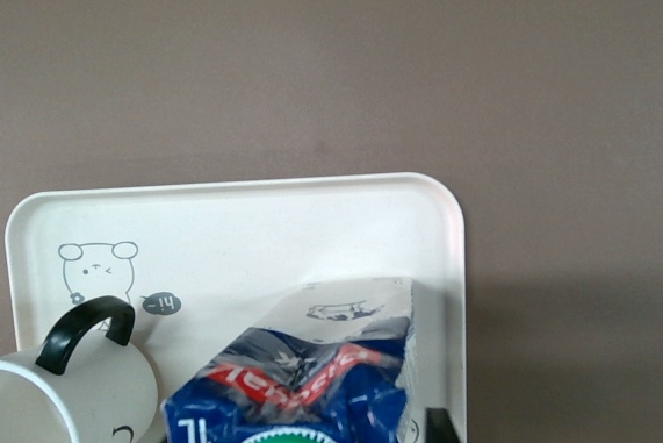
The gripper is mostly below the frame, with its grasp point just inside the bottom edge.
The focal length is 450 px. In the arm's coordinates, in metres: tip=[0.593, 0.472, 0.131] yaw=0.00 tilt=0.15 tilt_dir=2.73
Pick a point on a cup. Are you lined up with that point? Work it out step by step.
Cup: pixel (35, 423)
Spot straight below the gripper: (360, 341)
Gap right in the picture ≈ -0.212 m
Gap up in the picture ≈ -0.050 m
Picture right, in the arm's axes = (cos(yaw), sin(yaw)) = (cos(0.00), sin(0.00)) = (1.000, 0.000)
Picture up, in the arm's axes = (-sin(yaw), cos(yaw)) = (0.000, 1.000)
Move = gap right × picture right + gap up × picture up = -0.212 × (1.000, 0.000) + (-0.050) × (0.000, 1.000) = (-0.212, -0.050) m
Target = tip + move = (0.593, 0.472) + (-0.212, -0.050) = (0.381, 0.422) m
Distance to move = √((-0.212)² + (-0.050)²) = 0.218 m
Lined up (within 0.02 m)? 0.218 ≥ 0.02, so no
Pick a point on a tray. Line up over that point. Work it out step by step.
Tray: pixel (202, 257)
Spot straight below the gripper: (360, 341)
Gap right in the picture ≈ -0.105 m
Gap up in the picture ≈ 0.057 m
Picture right, in the arm's axes = (cos(yaw), sin(yaw)) = (cos(0.00), sin(0.00)) = (1.000, 0.000)
Picture up, in the arm's axes = (-sin(yaw), cos(yaw)) = (0.000, 1.000)
Move = gap right × picture right + gap up × picture up = -0.105 × (1.000, 0.000) + 0.057 × (0.000, 1.000) = (-0.105, 0.057) m
Target = tip + move = (0.593, 0.472) + (-0.105, 0.057) = (0.488, 0.529) m
Distance to move = √((-0.105)² + 0.057²) = 0.119 m
Lined up before moving (within 0.02 m)? 0.119 ≥ 0.02, so no
